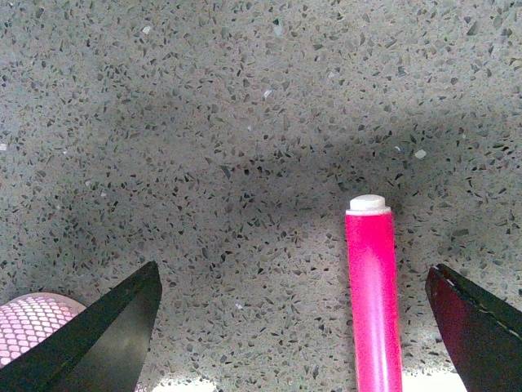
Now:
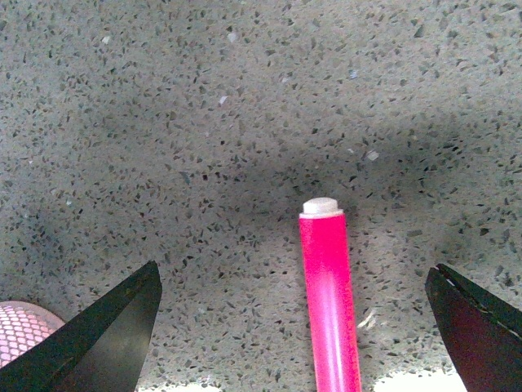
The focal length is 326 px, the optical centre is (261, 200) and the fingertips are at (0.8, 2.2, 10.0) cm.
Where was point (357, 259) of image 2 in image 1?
[401, 258]
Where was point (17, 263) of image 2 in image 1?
[48, 254]
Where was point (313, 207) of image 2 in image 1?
[360, 204]
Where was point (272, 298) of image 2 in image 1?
[313, 295]
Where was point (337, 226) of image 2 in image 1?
[385, 224]
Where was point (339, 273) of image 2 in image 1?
[386, 272]
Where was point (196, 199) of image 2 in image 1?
[236, 194]
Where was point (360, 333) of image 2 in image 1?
[401, 332]
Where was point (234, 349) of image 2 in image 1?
[271, 345]
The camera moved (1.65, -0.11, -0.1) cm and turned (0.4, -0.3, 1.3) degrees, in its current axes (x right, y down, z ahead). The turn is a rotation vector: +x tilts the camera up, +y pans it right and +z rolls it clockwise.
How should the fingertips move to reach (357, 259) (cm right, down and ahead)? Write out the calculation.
Match in image 1: (401, 258)
Lens distortion: small
Without the rotation = (401, 258) rotated by (-0.4, 0.3, -1.3) degrees = (405, 257)
Shift in x = 405 - 357 = 48 px
Pixels from centre = 405 - 261 = 144 px
Depth = (focal length × move right - pixels from centre × move ahead) / shift = (326 × 1.65 - 144 × (-0.1)) / 48 = (537.9 - (-14.4)) / 48 = 552.3 / 48 = 11.5 cm
Right of the camera = (x - centre x) × depth / focal length = (357 - 261) × 11.5 / 326 = 3.4 cm
Down from the camera = (y - centre y) × depth / focal length = (259 - 200) × 11.5 / 326 = 2.1 cm
From the fingertips = (right, down, depth) - fingertips = (3.4, 2.1, 11.5) - (0.8, 2.2, 10.0) = (2.6, -0.1, 1.5) cm
Between the fingers? maybe
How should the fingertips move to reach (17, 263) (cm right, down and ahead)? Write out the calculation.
Match in image 1: (48, 254)
Lens distortion: small
Without the rotation = (48, 254) rotated by (-0.4, 0.3, -1.3) degrees = (51, 261)
Shift in x = 51 - 17 = 34 px
Pixels from centre = 51 - 261 = -210 px
Depth = (focal length × move right - pixels from centre × move ahead) / shift = (326 × 1.65 - (-210) × (-0.1)) / 34 = (537.9 - 21) / 34 = 516.9 / 34 = 15.2 cm
Right of the camera = (x - centre x) × depth / focal length = (17 - 261) × 15.2 / 326 = -11.4 cm
Down from the camera = (y - centre y) × depth / focal length = (263 - 200) × 15.2 / 326 = 2.9 cm
From the fingertips = (right, down, depth) - fingertips = (-11.4, 2.9, 15.2) - (0.8, 2.2, 10.0) = (-12.2, 0.7, 5.2) cm
Between the fingers? no
